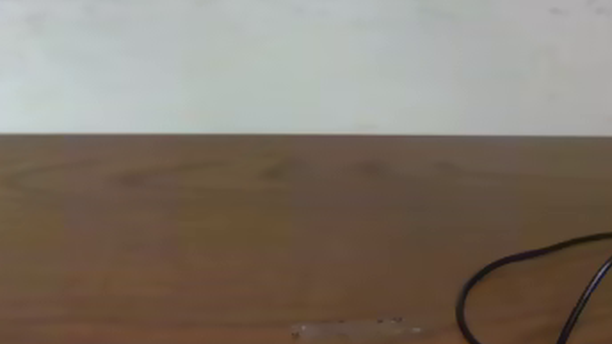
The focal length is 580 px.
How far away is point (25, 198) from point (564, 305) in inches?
16.89

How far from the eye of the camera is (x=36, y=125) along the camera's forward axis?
0.60m

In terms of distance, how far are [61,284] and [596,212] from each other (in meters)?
0.43

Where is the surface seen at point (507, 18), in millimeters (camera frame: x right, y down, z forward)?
(199, -150, 591)

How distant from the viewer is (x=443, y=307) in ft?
1.23

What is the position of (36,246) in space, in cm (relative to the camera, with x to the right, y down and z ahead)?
(-20.1, 5.6, 41.9)

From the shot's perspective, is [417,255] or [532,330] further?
[417,255]

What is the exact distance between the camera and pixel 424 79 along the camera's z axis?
0.61 metres

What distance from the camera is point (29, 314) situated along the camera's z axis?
0.35 m

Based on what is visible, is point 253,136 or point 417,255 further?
point 253,136

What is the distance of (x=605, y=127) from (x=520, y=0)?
18.0 centimetres

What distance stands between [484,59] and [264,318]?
0.38 metres

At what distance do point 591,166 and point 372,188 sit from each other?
0.23 m

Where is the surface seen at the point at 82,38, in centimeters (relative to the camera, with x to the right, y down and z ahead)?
(-21.9, -13.0, 57.0)

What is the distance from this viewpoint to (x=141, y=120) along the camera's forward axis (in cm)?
61.0

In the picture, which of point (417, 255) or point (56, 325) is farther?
point (417, 255)

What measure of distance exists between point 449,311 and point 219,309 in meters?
0.15

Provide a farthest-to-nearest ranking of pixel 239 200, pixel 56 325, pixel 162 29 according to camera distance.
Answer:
pixel 162 29 > pixel 239 200 > pixel 56 325

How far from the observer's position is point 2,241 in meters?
0.42

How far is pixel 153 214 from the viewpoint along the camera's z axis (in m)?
0.47

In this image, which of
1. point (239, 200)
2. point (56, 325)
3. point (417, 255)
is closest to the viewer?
point (56, 325)

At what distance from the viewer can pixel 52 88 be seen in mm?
588

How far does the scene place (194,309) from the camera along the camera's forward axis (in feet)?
1.20
